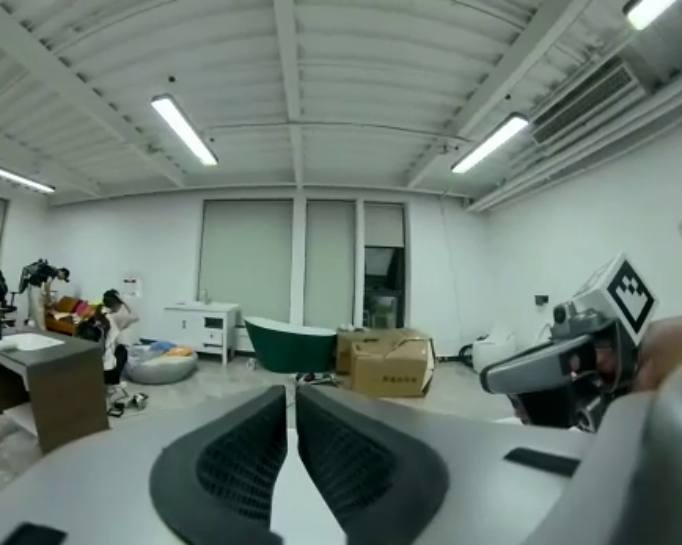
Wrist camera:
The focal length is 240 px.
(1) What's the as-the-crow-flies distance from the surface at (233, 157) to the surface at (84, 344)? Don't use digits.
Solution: two hundred ninety centimetres
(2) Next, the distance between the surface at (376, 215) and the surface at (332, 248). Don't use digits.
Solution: ninety-three centimetres
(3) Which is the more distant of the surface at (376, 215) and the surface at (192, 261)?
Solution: the surface at (376, 215)
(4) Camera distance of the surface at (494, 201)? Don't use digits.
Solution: three hundred fifty centimetres
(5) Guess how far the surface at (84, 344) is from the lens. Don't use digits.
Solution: seventy-five centimetres
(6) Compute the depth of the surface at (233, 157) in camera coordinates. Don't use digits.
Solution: two hundred eighty-four centimetres
